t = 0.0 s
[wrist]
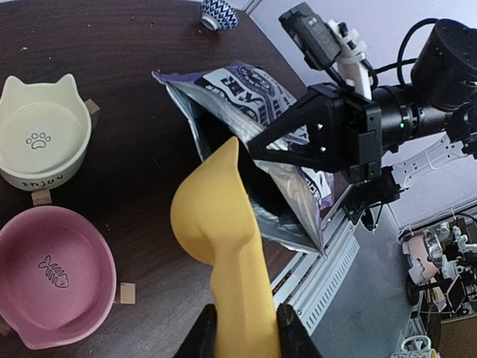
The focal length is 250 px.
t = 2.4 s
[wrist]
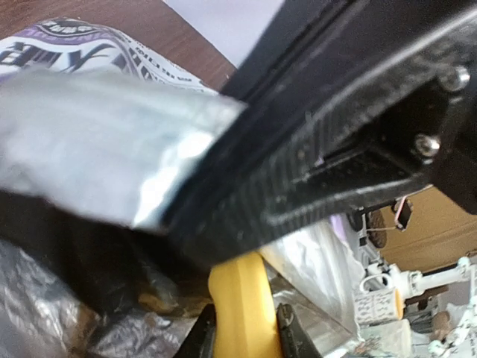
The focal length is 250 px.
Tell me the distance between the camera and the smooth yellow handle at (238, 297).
about 0.082 m

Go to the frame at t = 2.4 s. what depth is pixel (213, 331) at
about 0.076 m

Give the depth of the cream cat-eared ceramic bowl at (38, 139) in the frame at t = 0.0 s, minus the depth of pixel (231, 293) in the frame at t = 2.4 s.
0.136 m

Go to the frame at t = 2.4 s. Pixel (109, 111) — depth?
about 0.031 m

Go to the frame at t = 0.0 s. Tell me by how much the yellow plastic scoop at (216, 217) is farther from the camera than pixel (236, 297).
about 0.030 m

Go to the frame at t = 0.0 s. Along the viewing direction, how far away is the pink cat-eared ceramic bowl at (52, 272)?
about 0.188 m

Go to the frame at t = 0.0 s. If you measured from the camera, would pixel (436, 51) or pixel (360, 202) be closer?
pixel (436, 51)

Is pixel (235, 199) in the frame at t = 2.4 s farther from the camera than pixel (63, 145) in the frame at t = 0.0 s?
no

